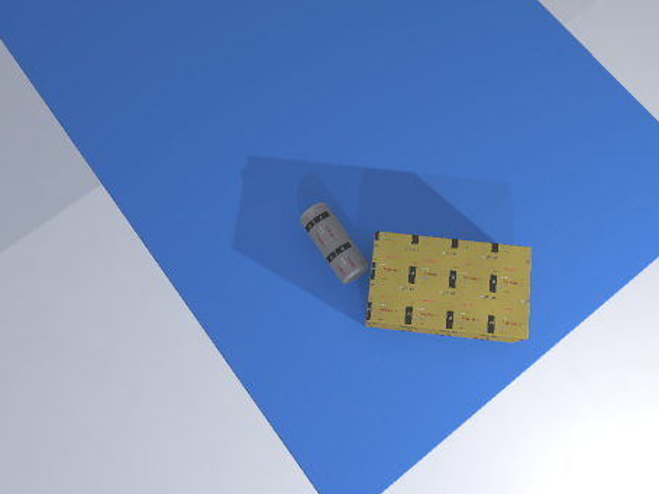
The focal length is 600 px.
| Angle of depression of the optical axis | 77° |
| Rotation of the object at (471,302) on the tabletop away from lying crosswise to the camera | 7° |
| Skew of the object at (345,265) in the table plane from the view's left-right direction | 56° |
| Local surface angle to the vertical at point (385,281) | 90° |
